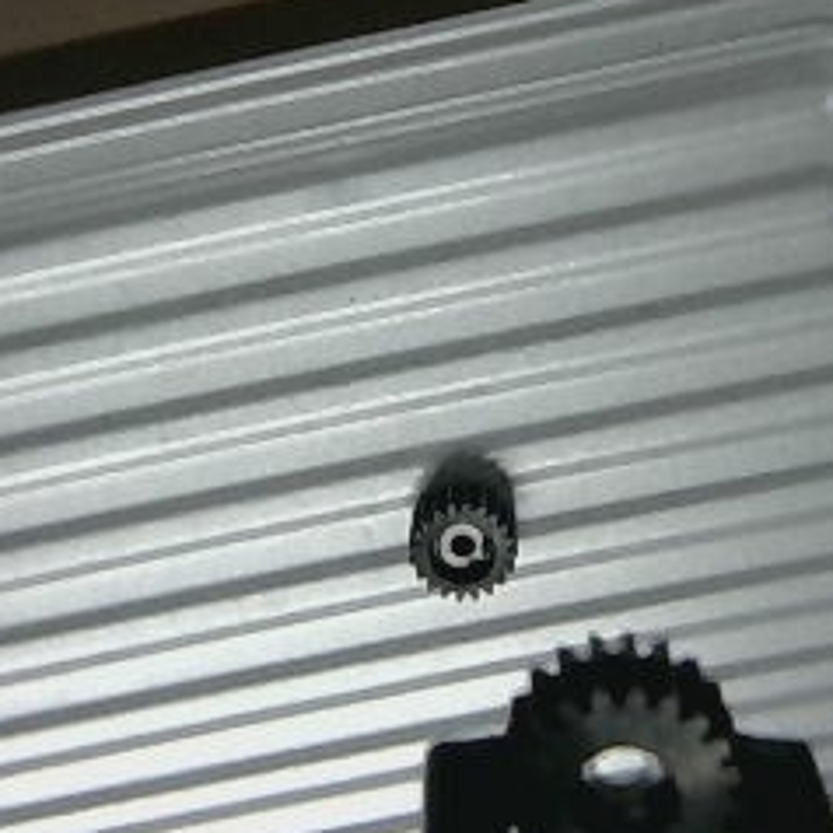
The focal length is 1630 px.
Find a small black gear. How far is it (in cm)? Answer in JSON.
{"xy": [617, 733], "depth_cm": 15.3}
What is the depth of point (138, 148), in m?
0.327
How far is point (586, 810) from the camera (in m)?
0.155
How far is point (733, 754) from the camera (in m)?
0.150
